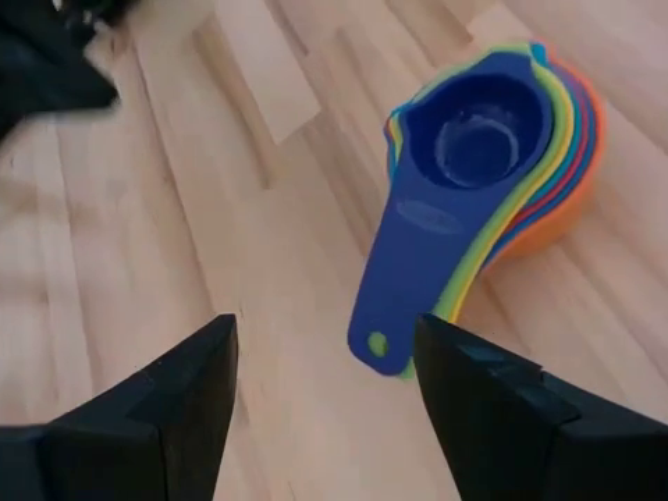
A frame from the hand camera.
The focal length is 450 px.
depth of the surface at column 358, row 411 (cm) = 24.5
camera range to the surface at column 575, row 163 (cm) = 17.2
the fanned handles located at column 405, row 301 depth from viewpoint (cm) = 18.1
the surface at column 305, row 170 observed depth (cm) = 30.5
line length the fanned handles located at column 405, row 301 to the surface at column 45, row 344 (cm) = 37.2
